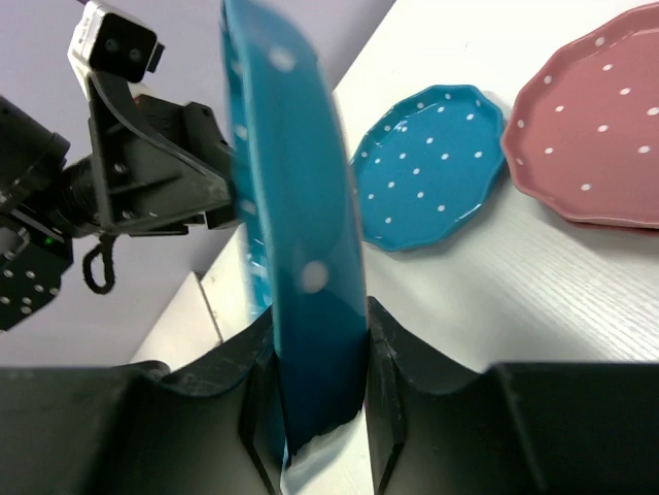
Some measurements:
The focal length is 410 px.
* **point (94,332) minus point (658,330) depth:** 0.45 metres
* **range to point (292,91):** 0.10 metres
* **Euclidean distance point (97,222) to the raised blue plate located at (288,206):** 0.25 metres
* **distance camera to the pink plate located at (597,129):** 0.31 metres
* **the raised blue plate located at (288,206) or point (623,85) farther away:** point (623,85)
